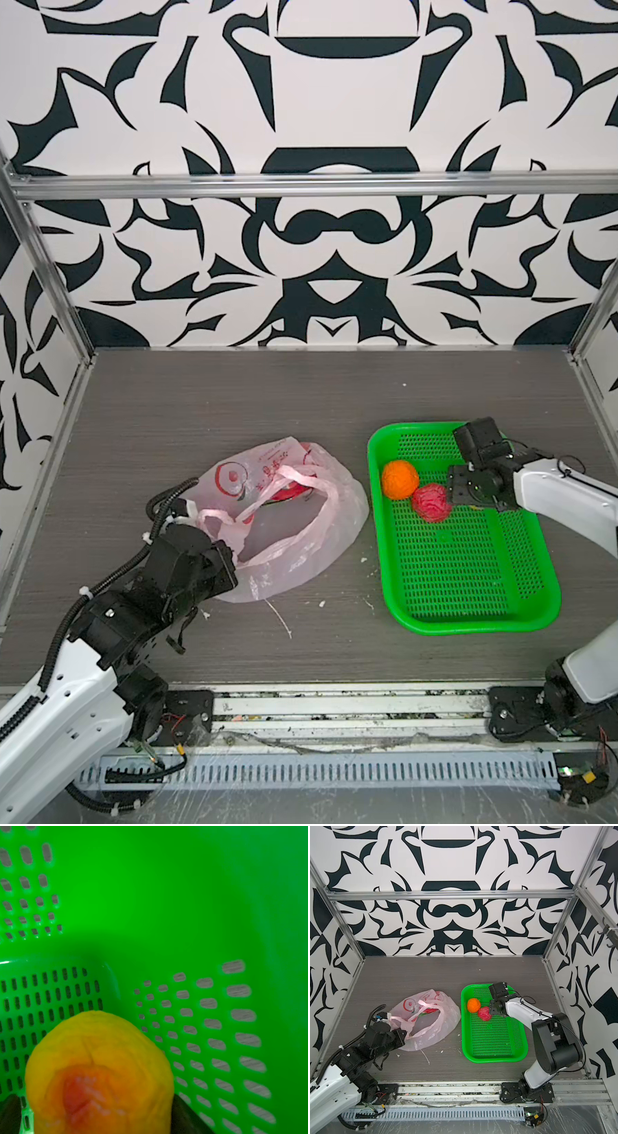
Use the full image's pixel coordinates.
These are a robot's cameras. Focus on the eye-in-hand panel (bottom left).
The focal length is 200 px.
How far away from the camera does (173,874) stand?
0.224 ft

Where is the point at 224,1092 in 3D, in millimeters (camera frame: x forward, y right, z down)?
(90, 27, 43)

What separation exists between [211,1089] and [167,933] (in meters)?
0.066

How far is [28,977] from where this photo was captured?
116mm

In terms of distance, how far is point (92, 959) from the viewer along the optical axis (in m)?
0.132

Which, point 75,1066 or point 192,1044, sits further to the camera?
point 192,1044

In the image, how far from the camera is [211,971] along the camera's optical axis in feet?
0.262

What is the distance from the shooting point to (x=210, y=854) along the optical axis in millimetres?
61

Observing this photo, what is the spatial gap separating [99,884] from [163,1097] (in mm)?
84

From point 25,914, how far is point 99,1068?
0.077 m

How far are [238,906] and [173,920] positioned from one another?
2.2 cm

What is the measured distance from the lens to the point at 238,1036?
8.2 centimetres

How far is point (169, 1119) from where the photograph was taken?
0.084m

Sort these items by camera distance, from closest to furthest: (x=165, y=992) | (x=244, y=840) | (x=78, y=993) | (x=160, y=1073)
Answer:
1. (x=244, y=840)
2. (x=160, y=1073)
3. (x=165, y=992)
4. (x=78, y=993)

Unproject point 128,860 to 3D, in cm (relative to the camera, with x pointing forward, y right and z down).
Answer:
(7.0, -1.0, -3.8)

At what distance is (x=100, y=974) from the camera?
133mm

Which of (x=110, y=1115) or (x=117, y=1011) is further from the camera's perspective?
(x=117, y=1011)
